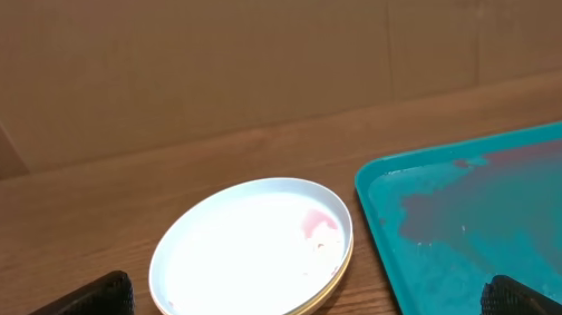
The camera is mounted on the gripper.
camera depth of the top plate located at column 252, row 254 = 345 millimetres.
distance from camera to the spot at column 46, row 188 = 593 millimetres.
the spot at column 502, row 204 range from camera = 329 millimetres.
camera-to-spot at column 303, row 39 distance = 567 millimetres.
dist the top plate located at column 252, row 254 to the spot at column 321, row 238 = 68 millimetres.
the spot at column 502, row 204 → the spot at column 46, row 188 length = 636 millimetres.
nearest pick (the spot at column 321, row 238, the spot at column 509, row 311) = The spot at column 509, row 311.
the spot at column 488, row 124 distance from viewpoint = 466 millimetres.
